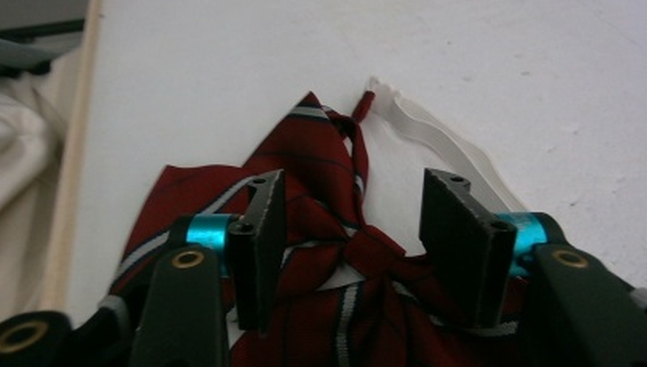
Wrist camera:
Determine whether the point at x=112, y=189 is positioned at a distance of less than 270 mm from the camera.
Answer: yes
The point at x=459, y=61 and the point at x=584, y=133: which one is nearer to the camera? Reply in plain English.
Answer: Looks like the point at x=584, y=133.
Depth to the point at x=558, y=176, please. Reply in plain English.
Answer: The camera is 149 mm from the point at x=558, y=176.
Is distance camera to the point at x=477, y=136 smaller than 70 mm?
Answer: no
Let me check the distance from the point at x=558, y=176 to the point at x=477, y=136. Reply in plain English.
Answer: Somewhere around 37 mm.
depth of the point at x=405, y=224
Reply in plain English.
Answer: Around 136 mm.
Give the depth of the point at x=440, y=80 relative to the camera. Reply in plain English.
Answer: Depth: 184 mm.
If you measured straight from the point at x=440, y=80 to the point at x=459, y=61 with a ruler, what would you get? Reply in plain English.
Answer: The distance is about 21 mm.
